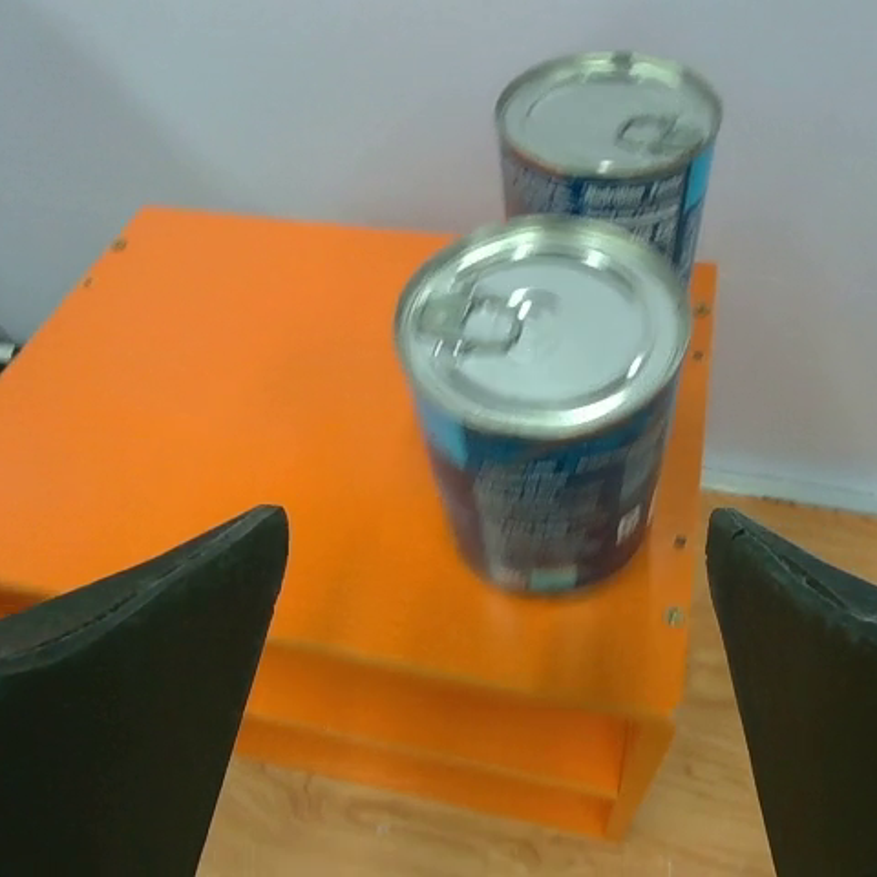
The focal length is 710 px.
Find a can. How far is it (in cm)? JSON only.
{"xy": [543, 329], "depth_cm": 20.5}
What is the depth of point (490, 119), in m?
0.483
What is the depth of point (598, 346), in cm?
20.0
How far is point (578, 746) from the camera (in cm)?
38.7
